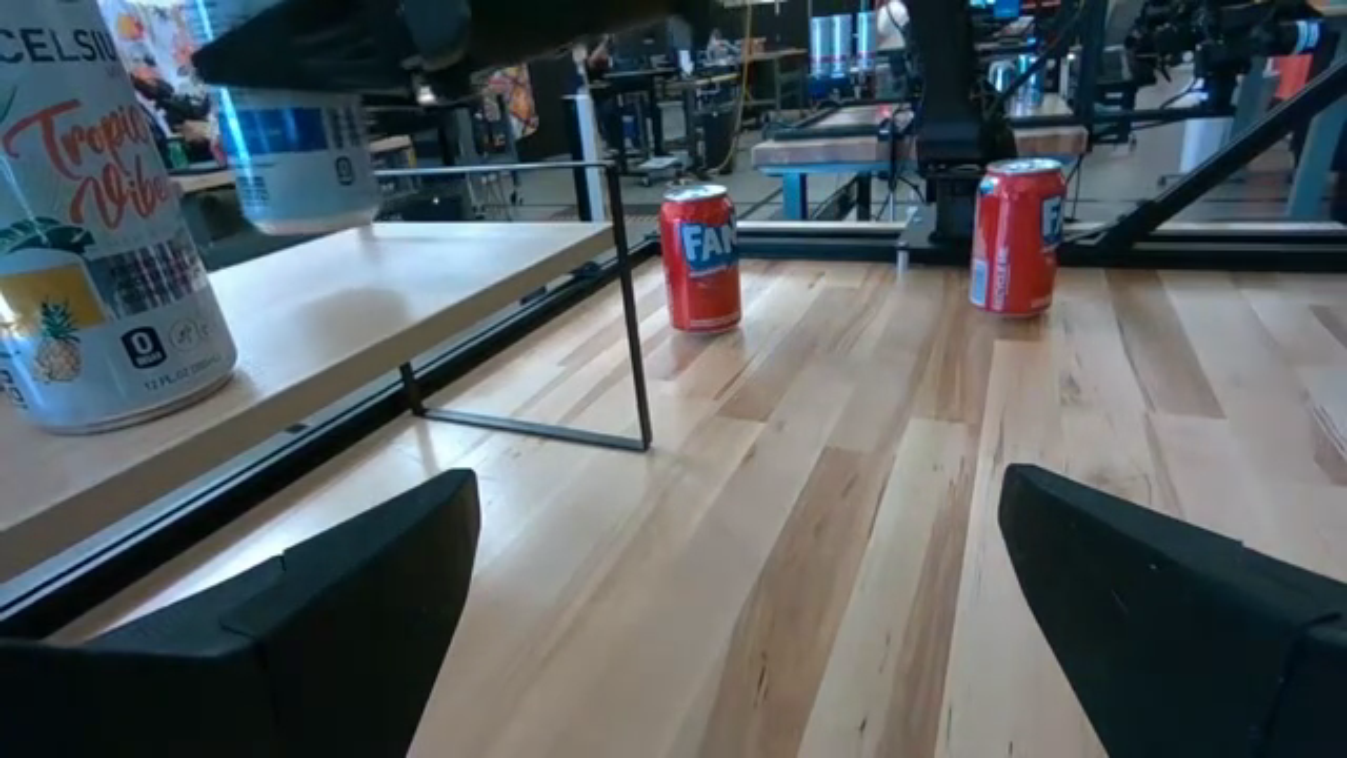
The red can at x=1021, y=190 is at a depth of 21 in.
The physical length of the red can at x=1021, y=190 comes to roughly 5 in.
